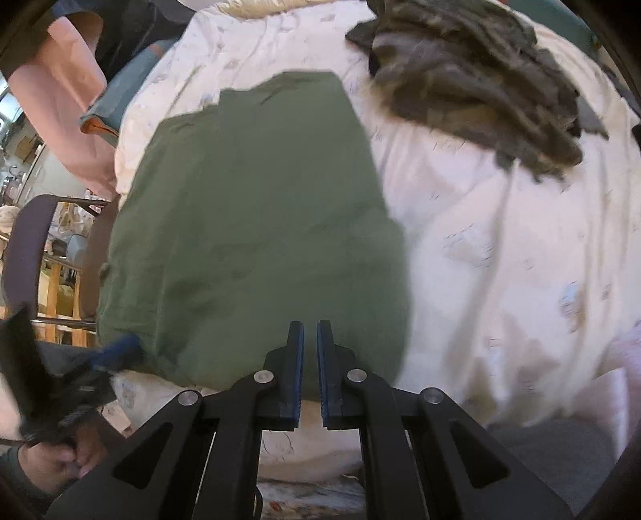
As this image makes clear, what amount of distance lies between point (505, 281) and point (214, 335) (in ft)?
0.887

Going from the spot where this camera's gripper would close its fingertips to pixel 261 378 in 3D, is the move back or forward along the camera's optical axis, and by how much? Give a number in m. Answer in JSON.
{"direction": "back", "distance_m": 0.052}

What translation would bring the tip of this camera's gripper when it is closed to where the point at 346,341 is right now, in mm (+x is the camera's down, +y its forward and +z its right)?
(23, 58, 26)

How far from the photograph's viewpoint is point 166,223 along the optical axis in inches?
11.68

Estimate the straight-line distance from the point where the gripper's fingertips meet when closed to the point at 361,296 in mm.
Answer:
82

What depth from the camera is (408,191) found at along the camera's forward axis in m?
0.251

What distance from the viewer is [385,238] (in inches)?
8.60

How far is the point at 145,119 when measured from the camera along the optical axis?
432 millimetres

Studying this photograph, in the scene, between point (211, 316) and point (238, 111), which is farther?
point (238, 111)

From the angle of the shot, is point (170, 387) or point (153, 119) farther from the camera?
point (153, 119)

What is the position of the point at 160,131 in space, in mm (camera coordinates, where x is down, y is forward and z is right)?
(-283, 388, -318)

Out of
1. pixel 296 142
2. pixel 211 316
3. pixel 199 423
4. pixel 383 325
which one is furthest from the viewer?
pixel 296 142

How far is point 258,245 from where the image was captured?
246 millimetres

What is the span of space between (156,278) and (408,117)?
0.392 meters

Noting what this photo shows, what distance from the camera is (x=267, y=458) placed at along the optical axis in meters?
0.189

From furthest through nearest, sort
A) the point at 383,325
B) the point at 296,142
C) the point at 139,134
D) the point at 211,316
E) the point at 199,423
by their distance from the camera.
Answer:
the point at 139,134 > the point at 296,142 > the point at 211,316 > the point at 383,325 > the point at 199,423

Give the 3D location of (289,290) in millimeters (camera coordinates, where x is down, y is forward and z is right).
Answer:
(21, 219, -19)

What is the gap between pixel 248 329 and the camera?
0.214 meters

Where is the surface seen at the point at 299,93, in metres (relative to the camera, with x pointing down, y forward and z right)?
(-0.264, 0.311, -0.018)

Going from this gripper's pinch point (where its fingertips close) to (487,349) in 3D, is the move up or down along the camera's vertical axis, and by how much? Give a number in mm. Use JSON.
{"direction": "down", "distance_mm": 29}

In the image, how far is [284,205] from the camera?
0.254 meters

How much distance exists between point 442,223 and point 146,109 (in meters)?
0.696

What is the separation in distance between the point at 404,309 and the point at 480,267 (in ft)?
0.264

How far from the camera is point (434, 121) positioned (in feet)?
0.813

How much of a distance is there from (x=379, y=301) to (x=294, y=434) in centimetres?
14.5

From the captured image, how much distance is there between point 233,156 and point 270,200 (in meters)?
0.102

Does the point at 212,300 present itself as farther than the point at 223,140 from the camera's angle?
No
